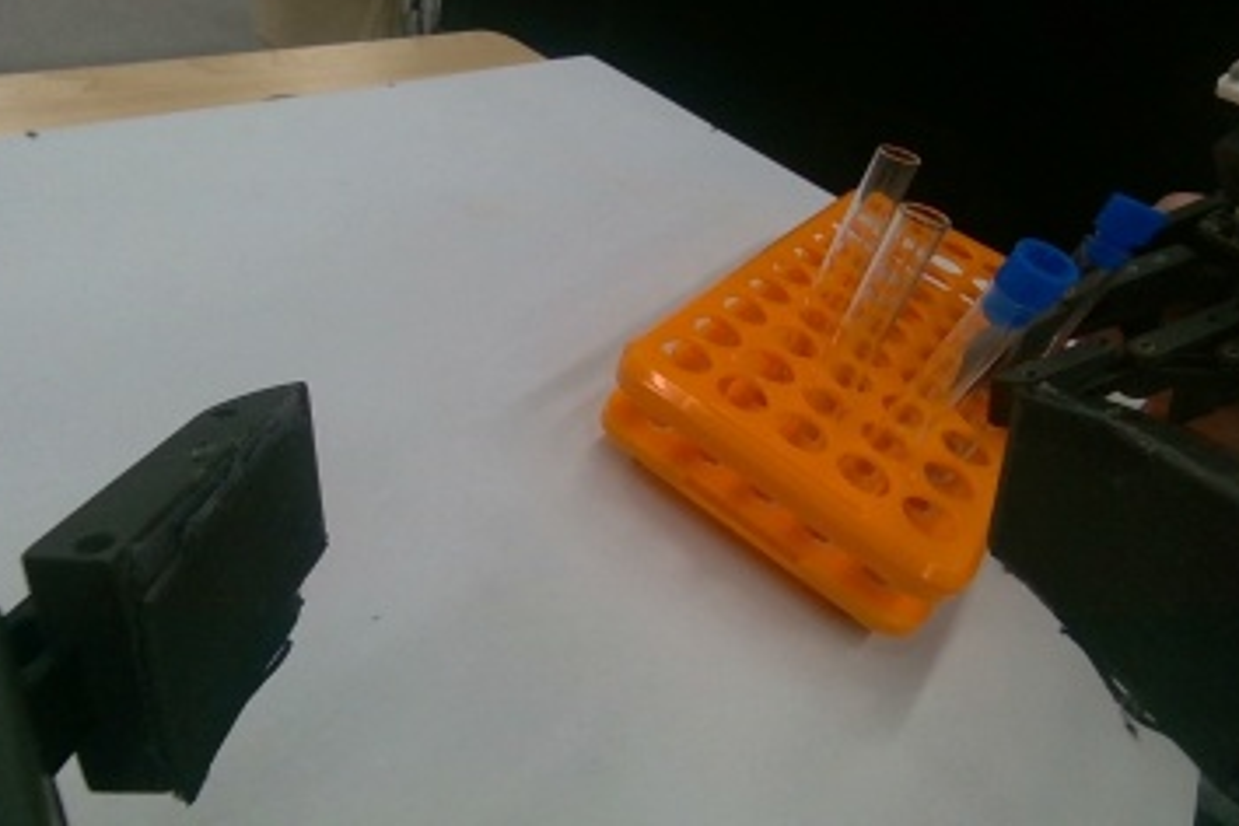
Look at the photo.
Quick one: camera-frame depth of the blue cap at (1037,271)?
approximately 18.7cm
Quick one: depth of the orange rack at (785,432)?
approximately 24.7cm
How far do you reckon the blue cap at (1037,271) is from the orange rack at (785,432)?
approximately 8.7cm
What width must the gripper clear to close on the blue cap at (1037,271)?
approximately 1.6cm
